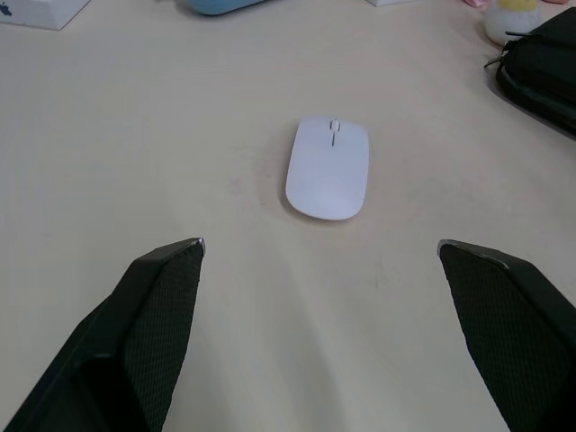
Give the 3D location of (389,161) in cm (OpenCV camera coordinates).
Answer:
(8.1, -4.3, 28.5)

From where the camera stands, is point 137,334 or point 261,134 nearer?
point 137,334

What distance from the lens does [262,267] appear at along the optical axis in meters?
0.209

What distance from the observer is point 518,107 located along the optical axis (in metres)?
0.364

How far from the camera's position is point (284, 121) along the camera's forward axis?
305 mm

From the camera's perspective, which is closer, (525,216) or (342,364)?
(342,364)

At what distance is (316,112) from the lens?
0.319 metres

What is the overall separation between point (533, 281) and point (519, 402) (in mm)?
23

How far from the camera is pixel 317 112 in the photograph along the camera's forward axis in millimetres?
320

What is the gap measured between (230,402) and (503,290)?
13.0 centimetres

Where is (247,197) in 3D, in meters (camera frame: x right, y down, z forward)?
(-0.028, -0.012, 0.245)

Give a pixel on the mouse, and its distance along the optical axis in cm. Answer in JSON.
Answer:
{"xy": [328, 166], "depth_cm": 25.6}

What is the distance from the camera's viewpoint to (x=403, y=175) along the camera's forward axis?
0.905ft

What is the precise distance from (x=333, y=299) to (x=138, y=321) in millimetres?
149

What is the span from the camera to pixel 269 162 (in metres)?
0.269

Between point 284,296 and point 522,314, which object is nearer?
point 522,314

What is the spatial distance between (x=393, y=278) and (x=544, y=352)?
15.1 cm

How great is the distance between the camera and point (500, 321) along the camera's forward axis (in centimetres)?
7.3
